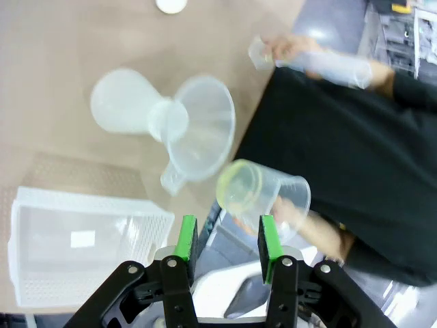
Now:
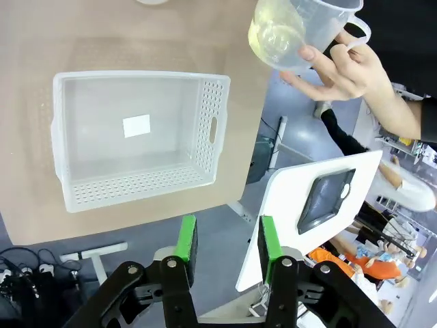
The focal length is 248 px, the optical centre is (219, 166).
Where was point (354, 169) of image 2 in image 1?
hidden
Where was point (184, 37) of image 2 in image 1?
[139, 164]
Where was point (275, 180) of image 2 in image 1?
[206, 281]
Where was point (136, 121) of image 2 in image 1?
[82, 236]
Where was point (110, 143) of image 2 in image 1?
[58, 250]
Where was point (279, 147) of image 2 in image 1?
[219, 226]
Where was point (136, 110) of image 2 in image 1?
[85, 226]
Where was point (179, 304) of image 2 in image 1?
on the gripper
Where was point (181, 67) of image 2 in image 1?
[131, 192]
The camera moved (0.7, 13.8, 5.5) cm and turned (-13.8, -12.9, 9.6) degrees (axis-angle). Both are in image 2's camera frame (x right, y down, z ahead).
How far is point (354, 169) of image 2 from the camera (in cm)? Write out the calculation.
Match in image 1: hidden, so can't triangulate
Depth ≈ 118.9 cm
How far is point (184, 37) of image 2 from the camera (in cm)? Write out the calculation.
Match in image 1: (139, 164)
Lens distortion: too large to triangulate
Depth ≈ 40.7 cm
